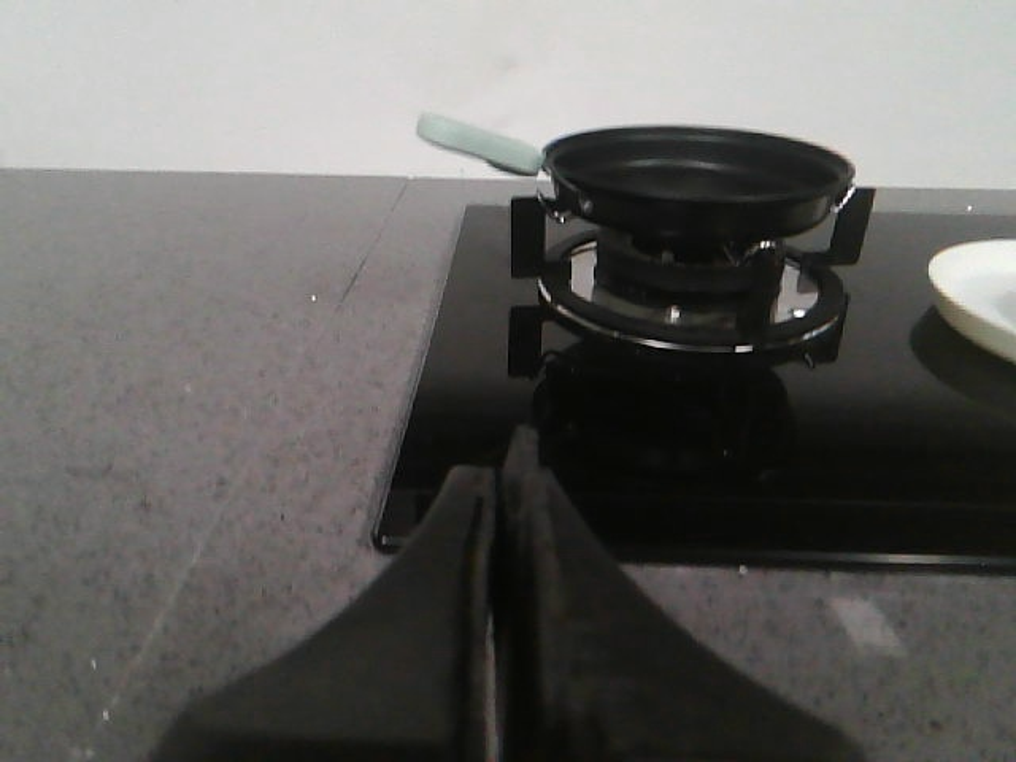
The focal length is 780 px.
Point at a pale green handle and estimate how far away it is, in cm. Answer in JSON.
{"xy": [510, 154], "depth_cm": 36.3}
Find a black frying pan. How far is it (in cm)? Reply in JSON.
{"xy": [718, 178], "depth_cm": 49.5}
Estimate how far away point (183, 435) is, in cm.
34.0
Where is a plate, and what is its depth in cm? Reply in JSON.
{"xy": [972, 273], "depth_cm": 47.6}
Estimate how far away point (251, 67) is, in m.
0.692
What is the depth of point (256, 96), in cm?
70.4
